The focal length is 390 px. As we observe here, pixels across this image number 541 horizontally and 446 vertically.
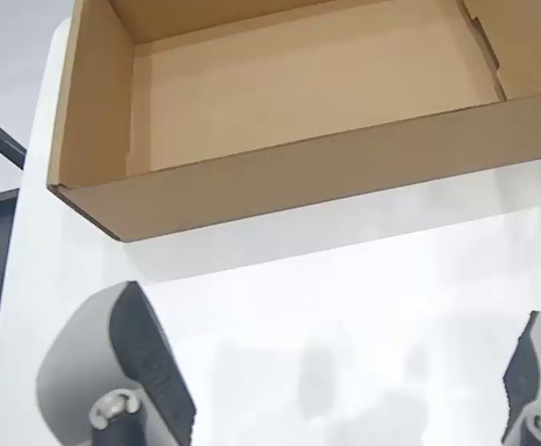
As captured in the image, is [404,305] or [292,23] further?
[292,23]

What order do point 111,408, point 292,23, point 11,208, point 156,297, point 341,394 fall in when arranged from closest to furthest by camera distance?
point 111,408
point 341,394
point 156,297
point 292,23
point 11,208

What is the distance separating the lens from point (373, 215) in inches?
10.20

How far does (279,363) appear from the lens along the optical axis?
0.225m

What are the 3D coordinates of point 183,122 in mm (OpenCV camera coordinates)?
(-67, -76, 328)

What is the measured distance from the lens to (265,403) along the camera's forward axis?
0.215 meters

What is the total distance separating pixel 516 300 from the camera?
21.4cm

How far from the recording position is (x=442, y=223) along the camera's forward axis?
24.6cm

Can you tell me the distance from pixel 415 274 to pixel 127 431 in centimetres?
19.8

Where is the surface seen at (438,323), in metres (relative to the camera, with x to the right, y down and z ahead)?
(0.099, 0.058, 0.216)

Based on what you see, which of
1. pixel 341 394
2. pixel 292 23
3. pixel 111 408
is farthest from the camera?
pixel 292 23

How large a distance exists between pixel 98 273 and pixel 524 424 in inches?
10.66

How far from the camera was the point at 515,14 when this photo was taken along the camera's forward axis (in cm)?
27.5

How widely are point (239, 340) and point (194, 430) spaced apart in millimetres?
59

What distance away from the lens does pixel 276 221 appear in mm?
271

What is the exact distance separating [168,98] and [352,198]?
0.175m

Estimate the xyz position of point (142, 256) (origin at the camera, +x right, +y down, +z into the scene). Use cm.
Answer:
(-8.8, 2.4, 27.9)

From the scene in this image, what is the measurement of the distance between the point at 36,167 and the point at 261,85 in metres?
0.190

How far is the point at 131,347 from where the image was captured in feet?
0.309

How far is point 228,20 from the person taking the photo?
0.373 meters

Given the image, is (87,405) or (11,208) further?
(11,208)

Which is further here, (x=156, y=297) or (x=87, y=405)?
(x=156, y=297)

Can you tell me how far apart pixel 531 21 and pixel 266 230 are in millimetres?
223
